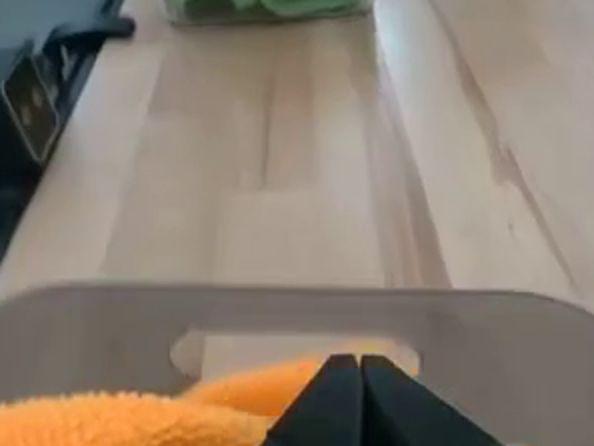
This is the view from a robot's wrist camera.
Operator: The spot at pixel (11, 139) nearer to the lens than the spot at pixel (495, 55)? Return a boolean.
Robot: True
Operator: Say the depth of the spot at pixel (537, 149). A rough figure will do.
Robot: 32cm
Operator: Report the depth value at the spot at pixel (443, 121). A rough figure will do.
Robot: 34cm
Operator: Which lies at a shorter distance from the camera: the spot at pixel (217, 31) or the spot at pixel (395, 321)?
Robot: The spot at pixel (395, 321)
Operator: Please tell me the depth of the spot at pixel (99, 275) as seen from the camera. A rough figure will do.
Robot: 27cm
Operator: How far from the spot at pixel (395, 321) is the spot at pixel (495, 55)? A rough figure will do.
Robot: 23cm
